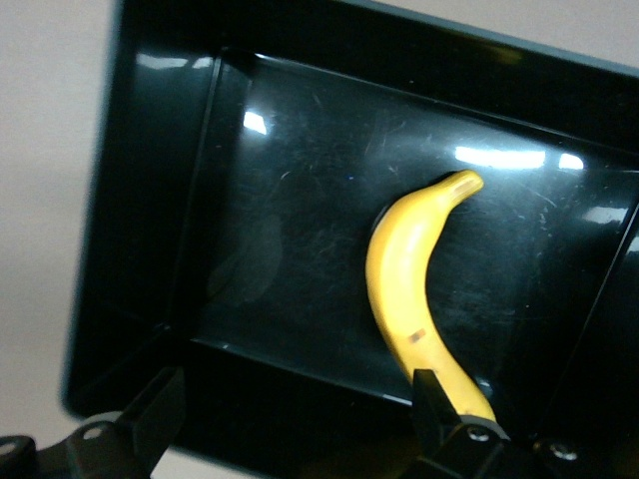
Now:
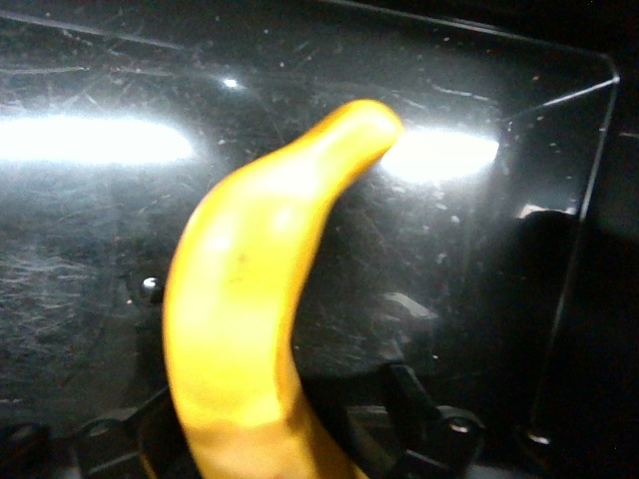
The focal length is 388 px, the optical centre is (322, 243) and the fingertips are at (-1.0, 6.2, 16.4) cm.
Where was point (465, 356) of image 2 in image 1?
[544, 307]
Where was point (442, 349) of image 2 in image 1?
[532, 302]
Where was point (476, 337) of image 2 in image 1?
[552, 298]
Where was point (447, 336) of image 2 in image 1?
[536, 296]
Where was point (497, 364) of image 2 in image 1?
[561, 314]
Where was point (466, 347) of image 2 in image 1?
[545, 303]
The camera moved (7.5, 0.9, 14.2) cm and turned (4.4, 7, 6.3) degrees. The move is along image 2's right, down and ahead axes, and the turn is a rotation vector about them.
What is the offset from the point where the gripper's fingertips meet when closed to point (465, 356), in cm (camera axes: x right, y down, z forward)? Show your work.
In image 1: (544, 307)
Lens distortion: small
With the camera's turn undone = (544, 307) rotated by (-4.4, -7, -6.3) degrees = (494, 312)
Disparity in y = 312 - 356 = -44 px
Pixels from centre = 312 - 243 = 69 px
Depth = (focal length * move down - pixels from centre * move ahead) / disparity = (388 * 0.9 - 69 * 14.2) / (-44) = (349.2 - 979.8) / (-44) = -630.6 / (-44) = 14.3 cm
Right of the camera = (x - centre x) * depth / focal length = (465 - 322) * 14.3 / 388 = 5.3 cm
Down from the camera = (y - centre y) * depth / focal length = (356 - 243) * 14.3 / 388 = 4.2 cm
From the fingertips = (right, down, depth) - fingertips = (5.3, 4.2, 14.3) - (-1.0, 6.2, 16.4) = (6.3, -2.0, -2.1) cm
Would the fingertips close on that exact spot? no
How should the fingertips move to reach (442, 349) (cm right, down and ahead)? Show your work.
In image 1: (532, 302)
Lens distortion: small
With the camera's turn undone = (532, 302) rotated by (-4.4, -7, -6.3) degrees = (483, 309)
Disparity in x = 483 - 442 = 41 px
Pixels from centre = 483 - 322 = 161 px
Depth = (focal length * move right - pixels from centre * move ahead) / disparity = (388 * 7.5 - 161 * 14.2) / 41 = (2910 - 2286.2) / 41 = 623.8 / 41 = 15.2 cm
Right of the camera = (x - centre x) * depth / focal length = (442 - 322) * 15.2 / 388 = 4.7 cm
Down from the camera = (y - centre y) * depth / focal length = (349 - 243) * 15.2 / 388 = 4.2 cm
From the fingertips = (right, down, depth) - fingertips = (4.7, 4.2, 15.2) - (-1.0, 6.2, 16.4) = (5.7, -2.0, -1.2) cm
Would the fingertips close on that exact spot? no
